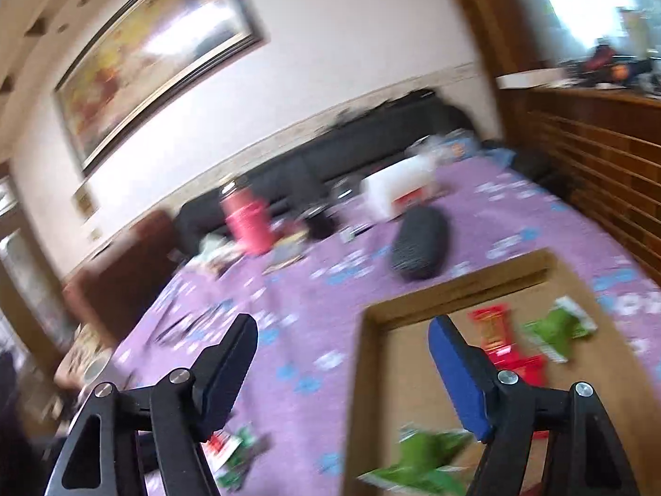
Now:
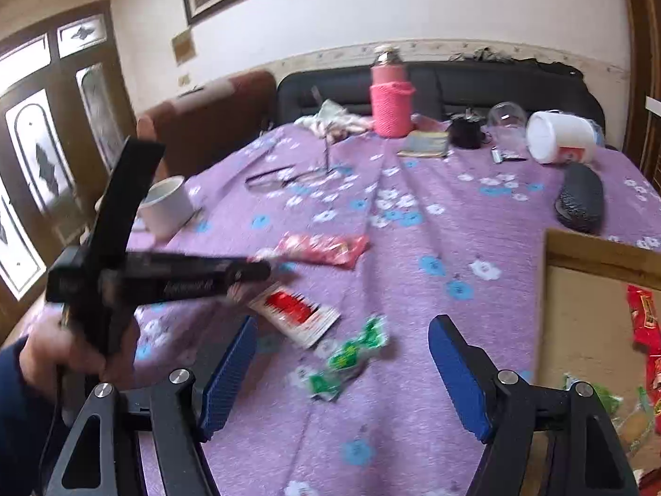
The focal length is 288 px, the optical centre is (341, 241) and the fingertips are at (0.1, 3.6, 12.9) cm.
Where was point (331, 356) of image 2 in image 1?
[232, 459]
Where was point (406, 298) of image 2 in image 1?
[273, 404]
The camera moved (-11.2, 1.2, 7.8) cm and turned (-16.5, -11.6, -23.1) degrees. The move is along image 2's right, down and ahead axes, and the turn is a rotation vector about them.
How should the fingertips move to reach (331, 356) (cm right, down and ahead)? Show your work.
In image 1: (232, 459)
Lens distortion: too large to triangulate
Estimated depth ≈ 19.4 cm
Right of the camera ≈ -0.7 cm
Down from the camera ≈ 8.2 cm
Offset = (right, down, depth) - fingertips = (-0.7, 8.2, 19.4) - (0.1, 3.6, 12.9) = (-0.8, 4.6, 6.5) cm
Between the fingers? no
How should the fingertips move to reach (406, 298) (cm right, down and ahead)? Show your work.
In image 1: (273, 404)
Lens distortion: too large to triangulate
Estimated depth ≈ 22.4 cm
Right of the camera ≈ 5.2 cm
Down from the camera ≈ 4.6 cm
Offset = (right, down, depth) - fingertips = (5.2, 4.6, 22.4) - (0.1, 3.6, 12.9) = (5.1, 1.0, 9.5) cm
Between the fingers? no
